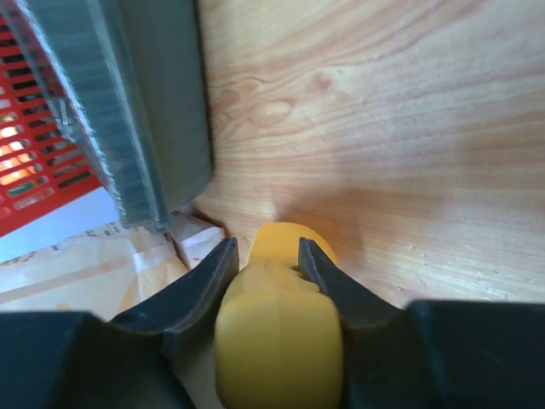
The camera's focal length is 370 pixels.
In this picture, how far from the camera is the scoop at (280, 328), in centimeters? 7.2
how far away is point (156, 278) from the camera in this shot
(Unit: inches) 14.1
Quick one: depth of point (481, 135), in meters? 0.124
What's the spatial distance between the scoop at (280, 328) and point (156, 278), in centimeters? 31.3
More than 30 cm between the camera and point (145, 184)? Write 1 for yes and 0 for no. 0
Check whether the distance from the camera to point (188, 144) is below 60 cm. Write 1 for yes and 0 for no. 1
